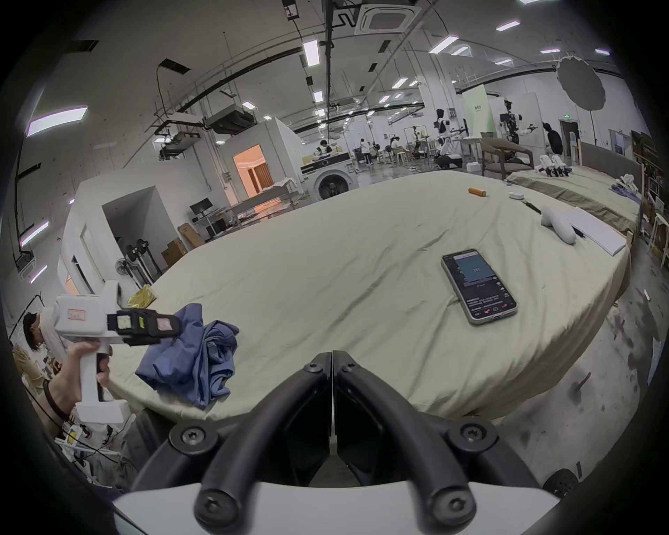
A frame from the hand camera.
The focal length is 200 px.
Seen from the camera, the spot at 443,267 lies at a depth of 0.30 m.
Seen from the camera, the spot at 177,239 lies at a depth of 4.36 m.
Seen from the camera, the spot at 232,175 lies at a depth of 6.08 m.
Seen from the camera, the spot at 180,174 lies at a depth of 4.55 m.
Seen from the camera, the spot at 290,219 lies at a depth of 0.96 m.
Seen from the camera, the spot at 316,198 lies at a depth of 2.22 m.
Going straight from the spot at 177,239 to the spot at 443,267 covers 6.17 m.
